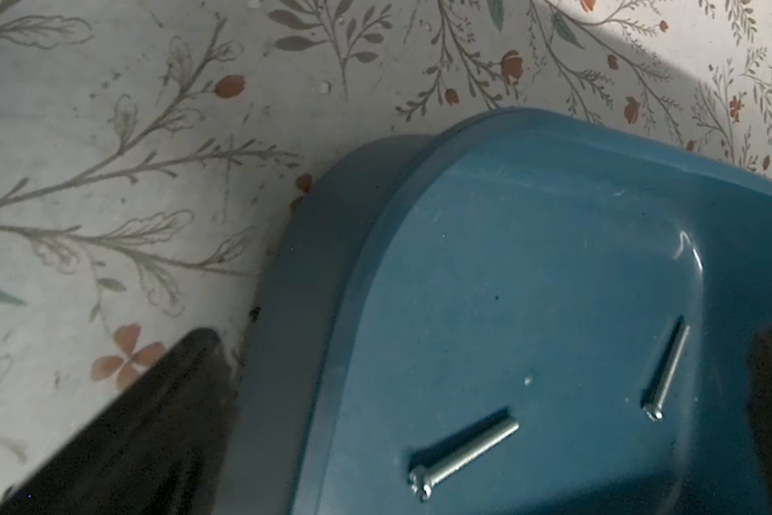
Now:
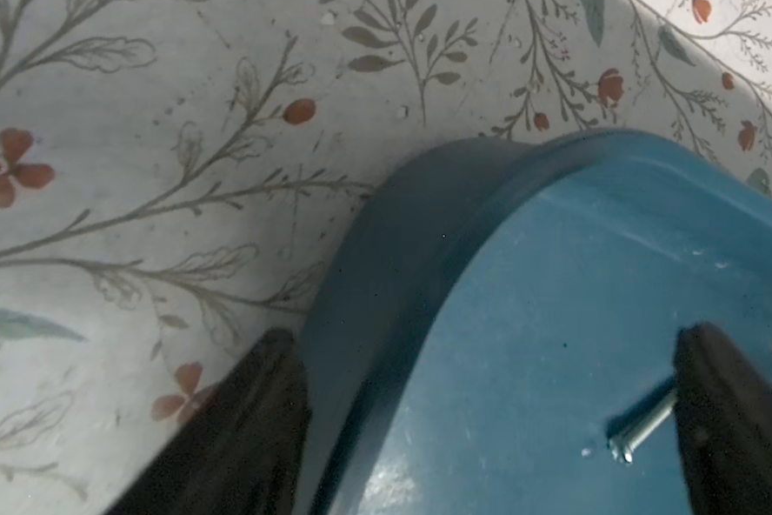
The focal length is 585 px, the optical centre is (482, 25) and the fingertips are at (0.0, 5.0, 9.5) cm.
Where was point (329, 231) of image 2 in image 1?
[259, 197]
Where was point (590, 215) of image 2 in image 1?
[498, 179]
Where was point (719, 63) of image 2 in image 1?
[605, 47]
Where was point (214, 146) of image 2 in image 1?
[149, 118]
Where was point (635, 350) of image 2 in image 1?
[556, 283]
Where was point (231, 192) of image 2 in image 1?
[166, 161]
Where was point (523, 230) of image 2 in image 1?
[440, 206]
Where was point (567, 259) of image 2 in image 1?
[485, 221]
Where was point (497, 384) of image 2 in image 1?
[439, 344]
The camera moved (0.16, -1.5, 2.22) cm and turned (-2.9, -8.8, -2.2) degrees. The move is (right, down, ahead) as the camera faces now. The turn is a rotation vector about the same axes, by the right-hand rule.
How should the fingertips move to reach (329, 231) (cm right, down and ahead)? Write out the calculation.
Same point in image 1: (259, 197)
Lens distortion: small
Without the rotation = (259, 197) rotated by (2.9, 8.8, 2.2) degrees = (354, 152)
Shift in y = 152 - 231 = -79 px
Pixels from centre = 152 - 25 = 127 px
Depth = (focal length * move down - pixels from centre * move ahead) / shift = (585 * (-1.5) - 127 * 2.22) / (-79) = (-877.5 - 281.94) / (-79) = -1159.44 / (-79) = 14.7 cm
Right of the camera: about -3.8 cm
Down from the camera: about 4.9 cm
Offset = (right, down, depth) - fingertips = (-3.8, 4.9, 14.7) - (0.0, 5.0, 9.5) = (-3.8, -0.1, 5.2) cm
Would closing now pinch that exact spot? no
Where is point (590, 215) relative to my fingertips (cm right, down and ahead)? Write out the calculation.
Same point in image 1: (498, 179)
Lens distortion: small
Without the rotation = (498, 179) rotated by (2.9, 8.8, 2.2) degrees = (583, 152)
Shift in y = 152 - 215 = -63 px
Pixels from centre = 152 - 25 = 127 px
Depth = (focal length * move down - pixels from centre * move ahead) / shift = (585 * (-1.5) - 127 * 2.22) / (-63) = (-877.5 - 281.94) / (-63) = -1159.44 / (-63) = 18.4 cm
Right of the camera: about 3.4 cm
Down from the camera: about 5.6 cm
Offset = (right, down, depth) - fingertips = (3.4, 5.6, 18.4) - (0.0, 5.0, 9.5) = (3.4, 0.6, 8.9) cm
Would closing now pinch that exact spot? no
